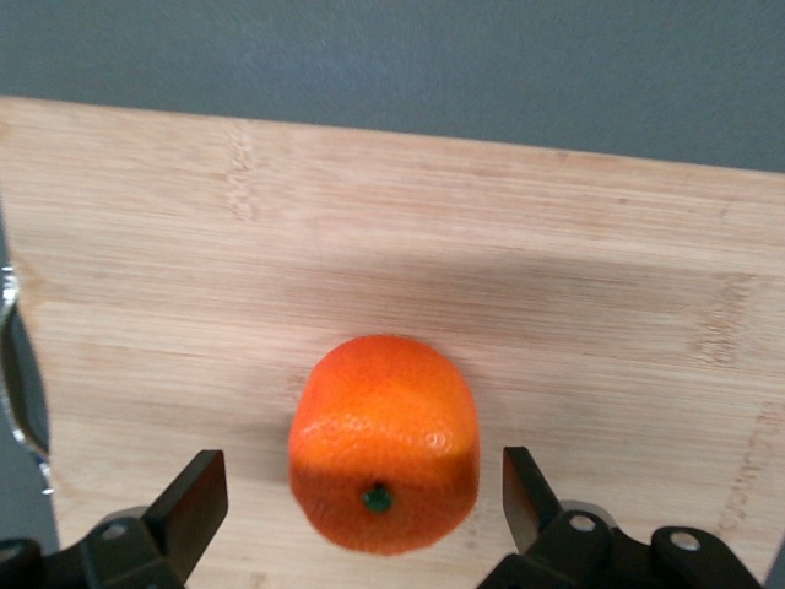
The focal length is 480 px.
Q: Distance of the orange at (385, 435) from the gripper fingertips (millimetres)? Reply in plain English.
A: Distance is 33 mm.
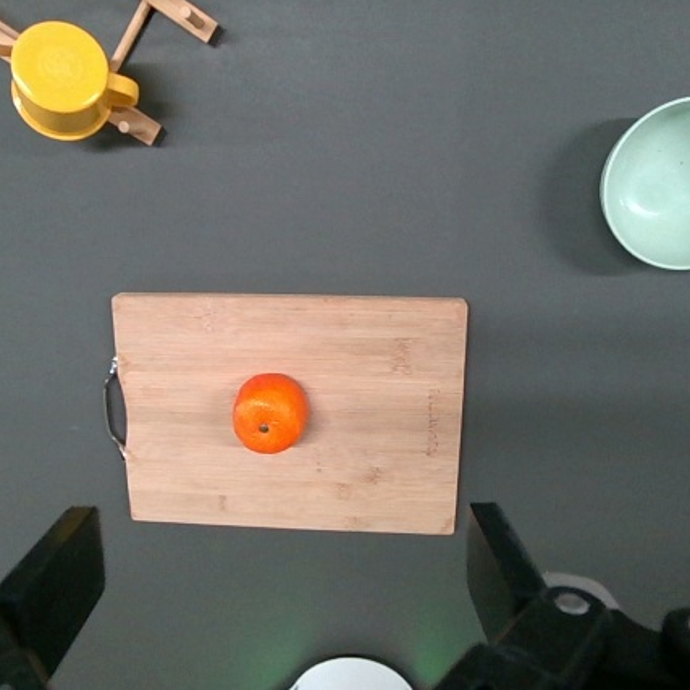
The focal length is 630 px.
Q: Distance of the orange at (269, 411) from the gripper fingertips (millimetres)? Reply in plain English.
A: Distance is 385 mm.
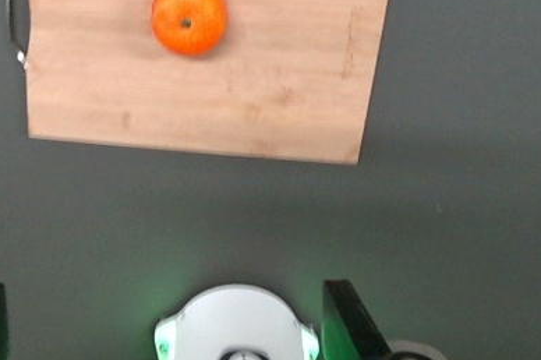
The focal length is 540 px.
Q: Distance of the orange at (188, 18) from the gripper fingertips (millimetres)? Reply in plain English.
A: Distance is 310 mm.
